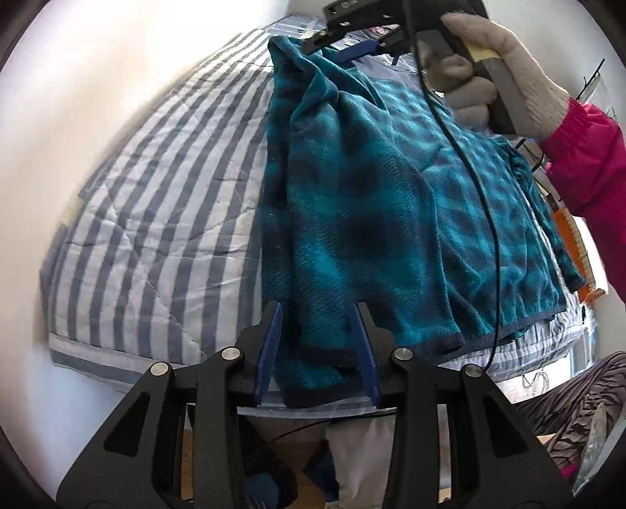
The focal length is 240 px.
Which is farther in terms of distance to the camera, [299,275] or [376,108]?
[376,108]

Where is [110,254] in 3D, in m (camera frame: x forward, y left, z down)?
(0.117, 0.137, 0.003)

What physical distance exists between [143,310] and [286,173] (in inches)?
5.64

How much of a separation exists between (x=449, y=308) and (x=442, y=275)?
0.026 m

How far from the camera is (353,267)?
0.155 meters

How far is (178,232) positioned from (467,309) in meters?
0.241

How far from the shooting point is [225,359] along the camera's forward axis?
7.1 cm

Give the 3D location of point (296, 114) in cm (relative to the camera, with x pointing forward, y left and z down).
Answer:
(21.2, 1.9, -13.4)

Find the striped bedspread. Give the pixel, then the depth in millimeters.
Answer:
(157, 219), 140 millimeters

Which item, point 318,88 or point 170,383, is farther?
point 318,88

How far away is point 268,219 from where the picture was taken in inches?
6.36

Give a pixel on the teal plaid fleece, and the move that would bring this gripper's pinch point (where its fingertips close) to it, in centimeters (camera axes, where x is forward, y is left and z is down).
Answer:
(391, 219), offset (3.3, -5.4, -5.6)

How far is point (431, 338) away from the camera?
5.58 inches

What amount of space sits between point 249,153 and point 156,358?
0.173 meters

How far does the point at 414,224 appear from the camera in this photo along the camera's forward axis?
0.164 meters

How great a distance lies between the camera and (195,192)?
0.159 meters

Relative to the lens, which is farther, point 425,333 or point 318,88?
point 318,88

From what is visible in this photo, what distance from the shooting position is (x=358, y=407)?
139 mm

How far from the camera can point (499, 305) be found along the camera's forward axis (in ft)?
0.629
